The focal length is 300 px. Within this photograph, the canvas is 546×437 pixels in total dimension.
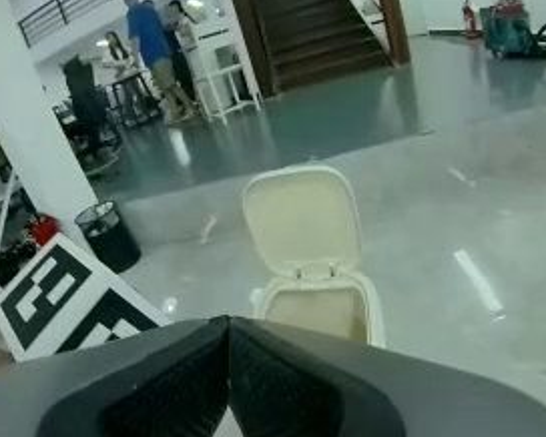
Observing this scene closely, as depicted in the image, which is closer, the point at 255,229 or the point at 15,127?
the point at 255,229

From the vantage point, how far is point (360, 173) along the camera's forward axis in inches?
51.43

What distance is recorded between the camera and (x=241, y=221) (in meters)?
1.468

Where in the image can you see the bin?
(316, 307)

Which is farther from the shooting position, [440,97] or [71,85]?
[71,85]

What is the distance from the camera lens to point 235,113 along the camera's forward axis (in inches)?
101.46

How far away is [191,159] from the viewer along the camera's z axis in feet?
5.868

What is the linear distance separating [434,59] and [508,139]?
1687 mm

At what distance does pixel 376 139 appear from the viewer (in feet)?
4.251

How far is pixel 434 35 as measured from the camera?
3696 millimetres

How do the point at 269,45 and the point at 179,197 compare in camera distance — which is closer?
the point at 179,197

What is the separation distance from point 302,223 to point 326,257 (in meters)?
0.092

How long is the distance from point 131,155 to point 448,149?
2.288 meters

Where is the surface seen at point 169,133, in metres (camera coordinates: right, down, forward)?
(-0.989, -0.812, 2.711)

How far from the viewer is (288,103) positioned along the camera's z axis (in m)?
2.356

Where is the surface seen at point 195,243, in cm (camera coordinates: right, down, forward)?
(-38.7, 13.2, 150.0)

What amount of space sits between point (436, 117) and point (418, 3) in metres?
3.929

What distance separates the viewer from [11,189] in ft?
3.862
